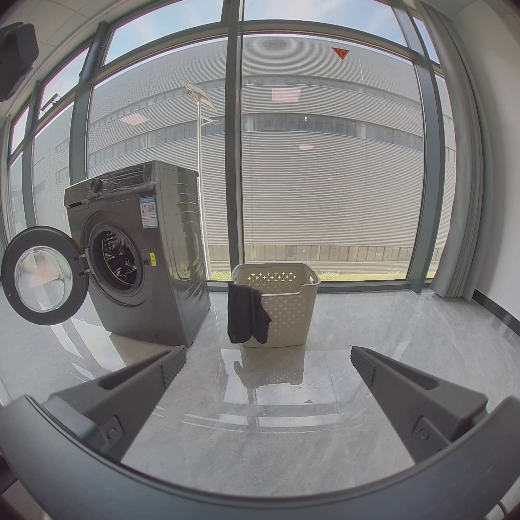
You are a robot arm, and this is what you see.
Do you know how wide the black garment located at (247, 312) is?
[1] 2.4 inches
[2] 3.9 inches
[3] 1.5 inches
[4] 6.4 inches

4

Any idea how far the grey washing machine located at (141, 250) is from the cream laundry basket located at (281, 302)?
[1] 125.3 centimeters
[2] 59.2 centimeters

2

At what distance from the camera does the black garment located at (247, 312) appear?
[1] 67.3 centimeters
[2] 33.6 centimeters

1

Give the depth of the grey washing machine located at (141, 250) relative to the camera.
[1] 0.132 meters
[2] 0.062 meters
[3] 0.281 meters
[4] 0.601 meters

4

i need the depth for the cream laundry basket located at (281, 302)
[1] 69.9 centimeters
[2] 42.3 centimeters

1

